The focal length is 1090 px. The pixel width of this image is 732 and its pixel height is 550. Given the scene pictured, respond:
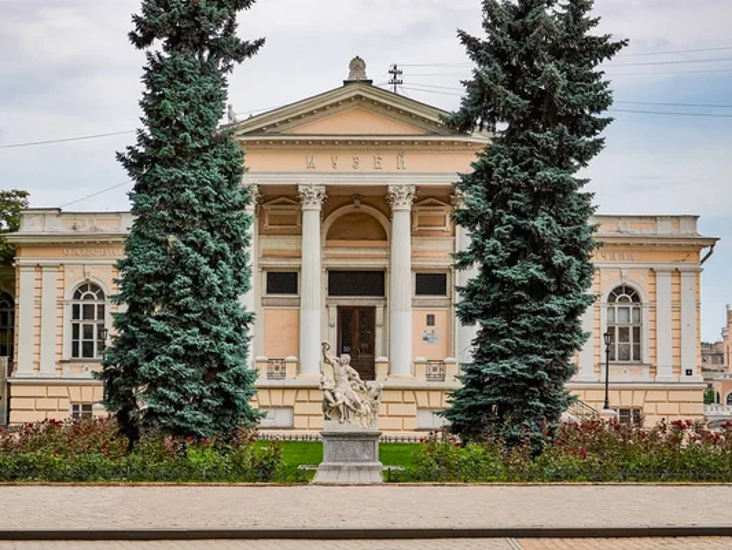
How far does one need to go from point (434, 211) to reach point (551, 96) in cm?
1653

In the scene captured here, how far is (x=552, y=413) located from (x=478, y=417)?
5.11 ft

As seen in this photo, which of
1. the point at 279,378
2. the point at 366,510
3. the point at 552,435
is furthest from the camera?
the point at 279,378

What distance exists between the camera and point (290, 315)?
39217 mm

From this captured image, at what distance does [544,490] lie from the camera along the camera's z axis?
1760 cm

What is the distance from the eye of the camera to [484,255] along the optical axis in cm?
2302

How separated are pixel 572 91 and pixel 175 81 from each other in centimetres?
844

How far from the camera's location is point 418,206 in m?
39.3

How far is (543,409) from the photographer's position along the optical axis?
22.3m

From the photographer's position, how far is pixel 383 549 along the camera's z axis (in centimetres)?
1232

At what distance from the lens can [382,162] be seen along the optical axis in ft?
119

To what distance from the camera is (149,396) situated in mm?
21585

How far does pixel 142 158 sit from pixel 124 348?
13.2 ft

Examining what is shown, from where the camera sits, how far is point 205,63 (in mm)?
23206

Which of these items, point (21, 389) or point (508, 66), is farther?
point (21, 389)

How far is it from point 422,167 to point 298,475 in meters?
18.9

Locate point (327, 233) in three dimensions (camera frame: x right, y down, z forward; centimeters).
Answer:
(-142, -154, 3998)

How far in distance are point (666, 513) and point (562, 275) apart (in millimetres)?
8738

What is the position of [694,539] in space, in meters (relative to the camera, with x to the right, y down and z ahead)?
(3.97, 3.20, 13.19)

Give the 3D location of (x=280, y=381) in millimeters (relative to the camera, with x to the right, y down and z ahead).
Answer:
(-2744, 3429, 34935)

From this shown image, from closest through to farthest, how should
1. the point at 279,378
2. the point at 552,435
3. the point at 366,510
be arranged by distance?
the point at 366,510 → the point at 552,435 → the point at 279,378

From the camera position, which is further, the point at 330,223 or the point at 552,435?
the point at 330,223
